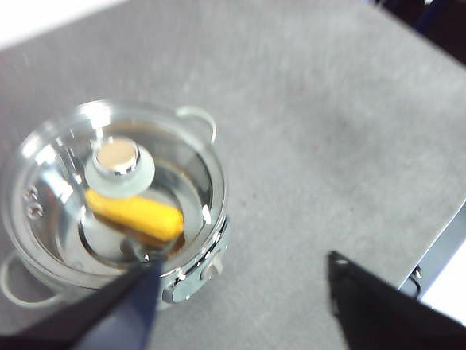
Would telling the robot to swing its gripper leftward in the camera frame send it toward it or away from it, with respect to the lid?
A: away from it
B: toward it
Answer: B
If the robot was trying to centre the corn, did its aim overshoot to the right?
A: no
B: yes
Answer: B
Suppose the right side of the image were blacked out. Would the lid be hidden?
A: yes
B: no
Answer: B
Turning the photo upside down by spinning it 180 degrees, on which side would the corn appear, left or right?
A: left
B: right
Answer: B
